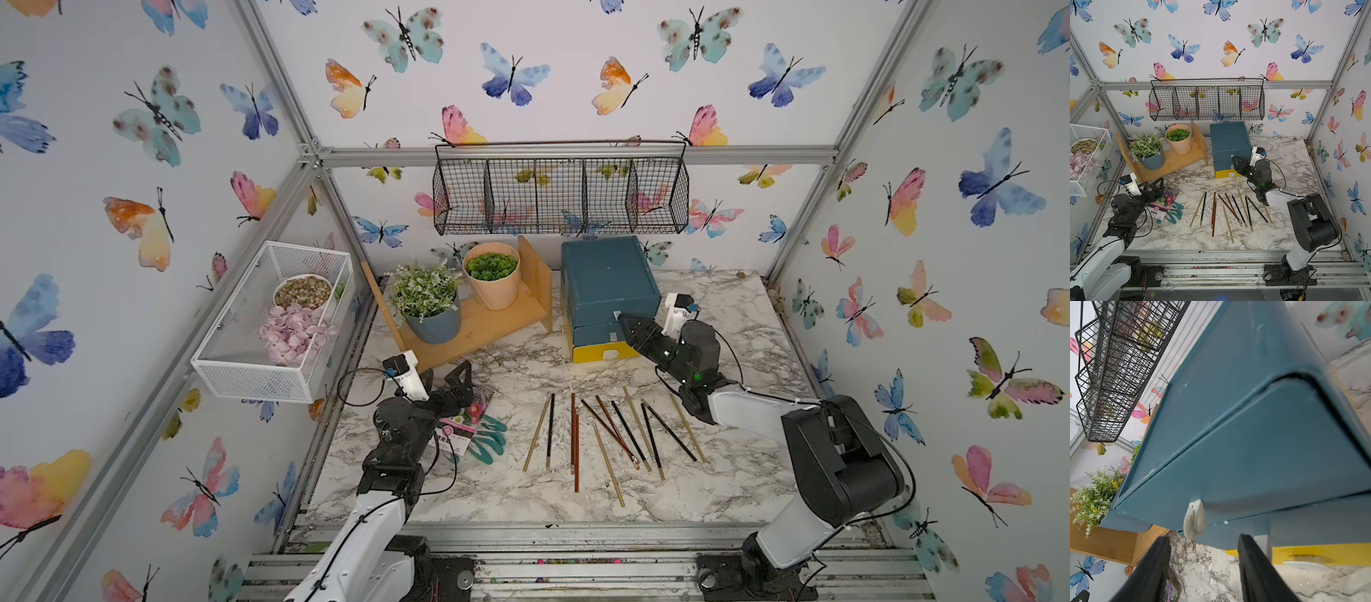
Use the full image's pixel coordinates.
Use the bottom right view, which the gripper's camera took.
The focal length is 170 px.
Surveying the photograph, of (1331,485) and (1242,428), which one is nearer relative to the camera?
(1242,428)

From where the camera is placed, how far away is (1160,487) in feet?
0.358

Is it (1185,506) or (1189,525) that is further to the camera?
(1185,506)

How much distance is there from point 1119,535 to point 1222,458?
515 mm

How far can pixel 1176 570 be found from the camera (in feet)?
1.302

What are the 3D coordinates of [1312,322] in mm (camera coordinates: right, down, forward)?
(160, -214, 321)

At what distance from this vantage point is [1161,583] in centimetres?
8.0

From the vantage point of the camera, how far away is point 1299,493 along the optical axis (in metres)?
0.095

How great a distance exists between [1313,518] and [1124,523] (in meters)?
0.417

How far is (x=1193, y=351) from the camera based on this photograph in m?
0.222

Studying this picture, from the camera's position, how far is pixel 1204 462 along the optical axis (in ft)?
0.275

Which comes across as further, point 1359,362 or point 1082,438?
point 1082,438

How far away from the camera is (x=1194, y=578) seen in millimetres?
344

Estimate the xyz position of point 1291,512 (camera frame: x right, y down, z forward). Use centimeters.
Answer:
(4.4, 3.6, 11.3)

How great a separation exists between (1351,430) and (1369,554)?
0.494ft

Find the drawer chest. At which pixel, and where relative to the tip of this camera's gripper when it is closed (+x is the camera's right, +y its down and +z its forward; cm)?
[1269,446], offset (3.1, -5.2, -2.5)

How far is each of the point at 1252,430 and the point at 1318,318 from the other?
0.361 m

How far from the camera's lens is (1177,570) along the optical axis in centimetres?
39.5
